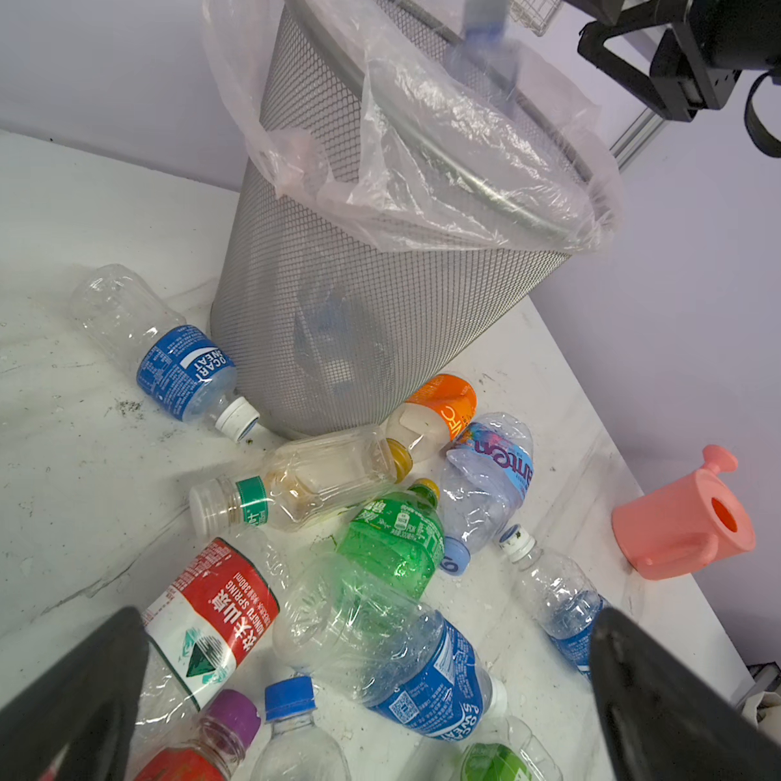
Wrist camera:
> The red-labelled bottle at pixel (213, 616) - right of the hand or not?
no
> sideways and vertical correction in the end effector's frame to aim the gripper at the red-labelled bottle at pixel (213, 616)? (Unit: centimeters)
left 9.2 centimeters, down 14.4 centimeters
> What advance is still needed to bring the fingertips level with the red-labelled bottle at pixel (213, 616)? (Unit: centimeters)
around 11.5 centimeters
